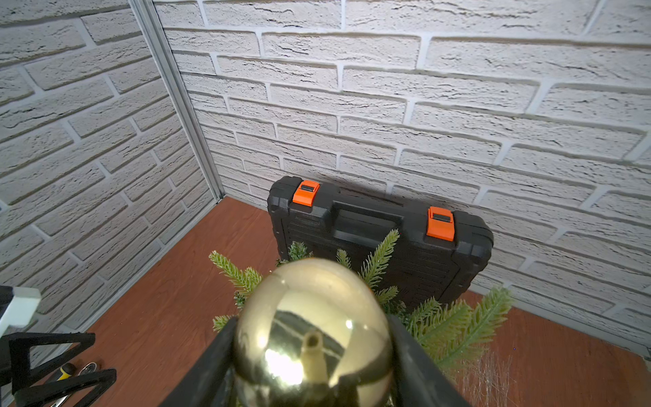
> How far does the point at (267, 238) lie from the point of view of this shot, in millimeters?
Around 684 mm.
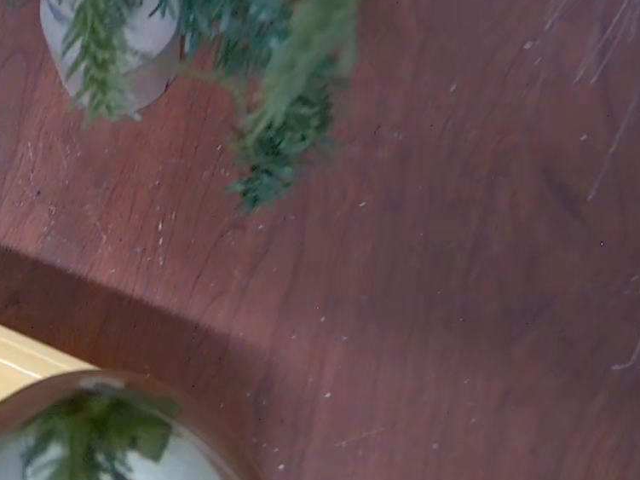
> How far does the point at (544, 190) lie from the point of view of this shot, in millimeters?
Around 369 mm.
